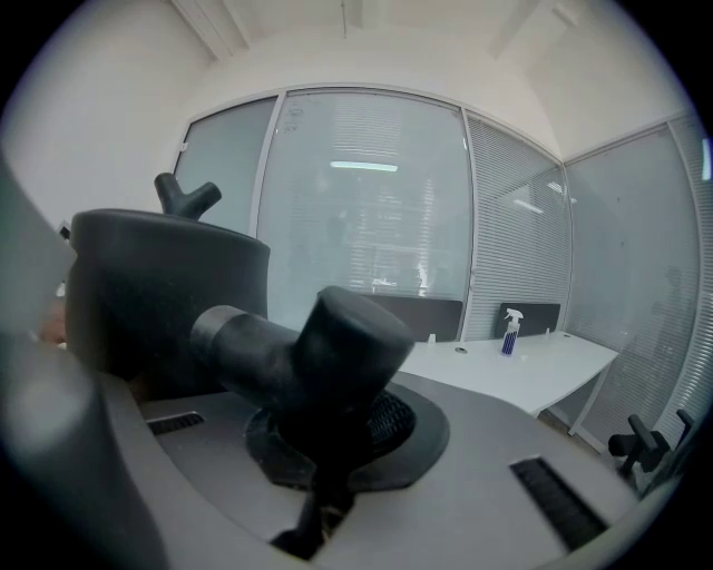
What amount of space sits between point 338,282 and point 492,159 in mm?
1318

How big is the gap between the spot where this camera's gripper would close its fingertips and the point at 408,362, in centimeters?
71.4

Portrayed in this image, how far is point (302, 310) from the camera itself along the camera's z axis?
35.95 inches

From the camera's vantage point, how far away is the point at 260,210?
854mm

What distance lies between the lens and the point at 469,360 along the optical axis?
0.684 meters

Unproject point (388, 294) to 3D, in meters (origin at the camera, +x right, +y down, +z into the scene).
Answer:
(0.178, 0.069, 0.902)

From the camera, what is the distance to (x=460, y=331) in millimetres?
891

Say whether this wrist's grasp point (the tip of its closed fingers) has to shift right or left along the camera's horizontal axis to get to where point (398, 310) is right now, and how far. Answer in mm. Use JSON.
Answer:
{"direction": "right", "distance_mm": 232}

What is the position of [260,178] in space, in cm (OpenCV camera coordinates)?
(-55.9, -60.7, 81.9)

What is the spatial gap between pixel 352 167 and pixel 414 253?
0.590m

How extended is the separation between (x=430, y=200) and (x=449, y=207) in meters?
0.121

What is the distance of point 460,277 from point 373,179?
74.2 cm

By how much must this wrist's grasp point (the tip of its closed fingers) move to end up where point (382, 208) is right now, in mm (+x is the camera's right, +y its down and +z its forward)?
(153, -446, 748)

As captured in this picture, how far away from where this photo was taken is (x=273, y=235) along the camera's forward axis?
0.872 m

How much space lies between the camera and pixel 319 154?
820mm

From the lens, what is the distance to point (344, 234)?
872mm

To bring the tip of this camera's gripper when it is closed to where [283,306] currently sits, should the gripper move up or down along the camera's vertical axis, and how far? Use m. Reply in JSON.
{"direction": "down", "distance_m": 0.089}

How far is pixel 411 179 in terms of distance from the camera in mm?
833

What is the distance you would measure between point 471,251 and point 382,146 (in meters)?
0.799

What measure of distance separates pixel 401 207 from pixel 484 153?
761mm

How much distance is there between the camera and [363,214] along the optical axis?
860mm

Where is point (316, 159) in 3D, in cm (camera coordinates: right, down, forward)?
(-22.0, -69.8, 82.4)
